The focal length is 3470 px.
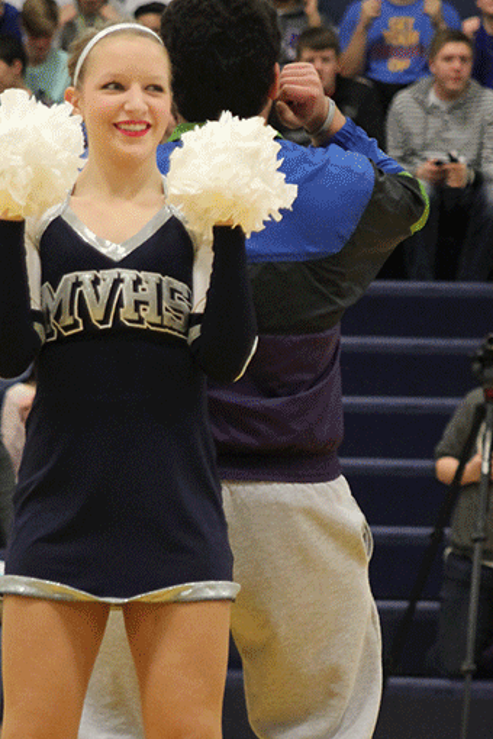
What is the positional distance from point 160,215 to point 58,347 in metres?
0.24

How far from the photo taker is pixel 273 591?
4.99 m

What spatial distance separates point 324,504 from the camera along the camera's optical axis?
5051 millimetres

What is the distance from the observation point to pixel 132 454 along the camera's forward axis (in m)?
4.55

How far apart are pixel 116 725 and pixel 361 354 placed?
9.87 meters

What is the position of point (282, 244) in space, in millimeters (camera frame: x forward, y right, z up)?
(5097, 52, 184)

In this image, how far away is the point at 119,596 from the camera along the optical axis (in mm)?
4521

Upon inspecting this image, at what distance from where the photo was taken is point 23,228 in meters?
4.52

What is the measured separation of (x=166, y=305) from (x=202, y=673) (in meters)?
0.49

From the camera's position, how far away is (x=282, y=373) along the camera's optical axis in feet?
16.7

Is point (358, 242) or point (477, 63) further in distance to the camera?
point (477, 63)

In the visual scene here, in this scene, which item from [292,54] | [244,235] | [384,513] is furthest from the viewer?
[292,54]

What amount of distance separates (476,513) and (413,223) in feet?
20.4

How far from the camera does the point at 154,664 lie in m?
4.57

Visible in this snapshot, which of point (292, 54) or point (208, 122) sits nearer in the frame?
point (208, 122)

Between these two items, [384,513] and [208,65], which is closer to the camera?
[208,65]

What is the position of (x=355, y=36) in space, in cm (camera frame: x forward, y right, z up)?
(1693, 53, 162)

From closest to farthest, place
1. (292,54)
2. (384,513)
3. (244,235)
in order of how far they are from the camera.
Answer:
1. (244,235)
2. (384,513)
3. (292,54)

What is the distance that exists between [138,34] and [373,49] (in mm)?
12533

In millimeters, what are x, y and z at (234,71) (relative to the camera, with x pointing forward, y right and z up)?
(4967, -18, 425)

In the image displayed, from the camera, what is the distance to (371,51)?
17223mm

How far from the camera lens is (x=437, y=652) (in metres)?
11.8

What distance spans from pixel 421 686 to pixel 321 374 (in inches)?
251
